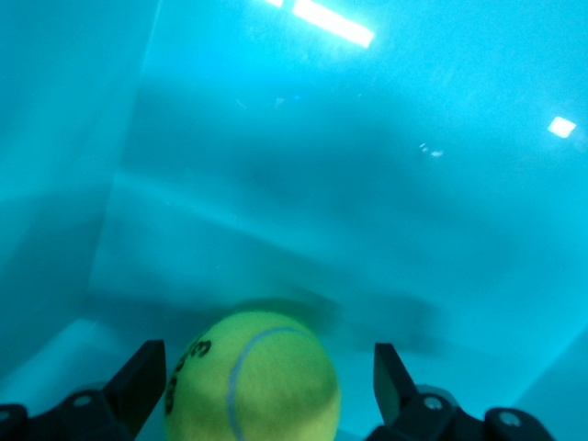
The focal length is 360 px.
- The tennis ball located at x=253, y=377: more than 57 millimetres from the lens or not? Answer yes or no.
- Yes
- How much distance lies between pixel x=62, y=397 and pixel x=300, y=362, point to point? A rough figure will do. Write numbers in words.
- One hundred seventeen millimetres
